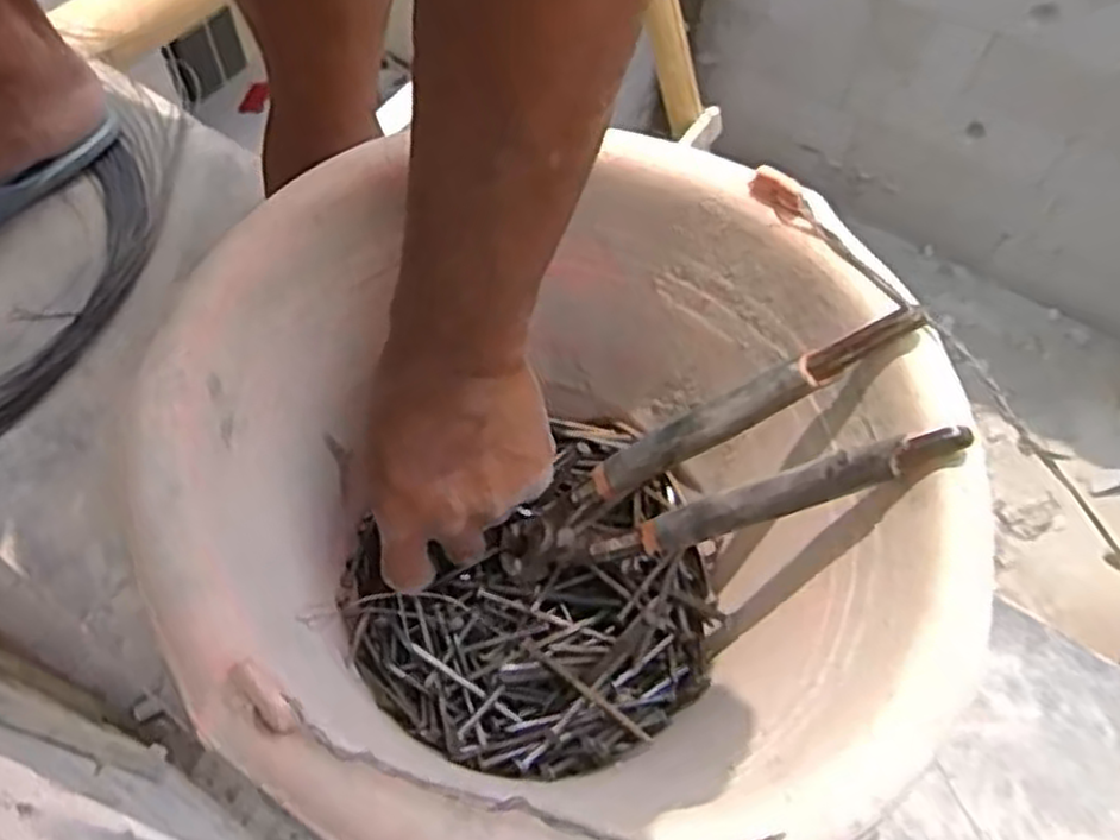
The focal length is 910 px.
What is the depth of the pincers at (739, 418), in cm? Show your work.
Opposite edges: (504, 564), (907, 305)
Physical span ≈ 20.1 cm
Span in the image = √((907 − 504)² + (564 − 305)²) = 479 px
Depth = focal length × physical span / span in the image = 910 × 20.1 / 479 = 38.2 cm
